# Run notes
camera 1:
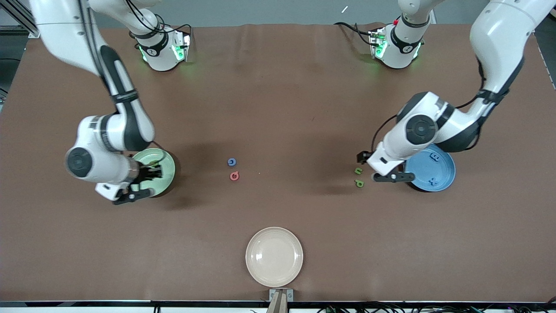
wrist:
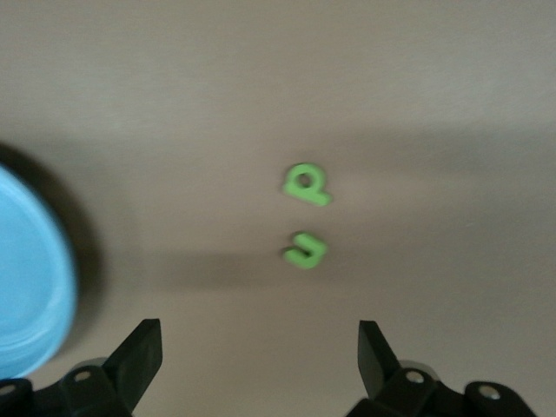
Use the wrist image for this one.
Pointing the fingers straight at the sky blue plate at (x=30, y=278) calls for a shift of 184 mm to the left and 3 mm up.
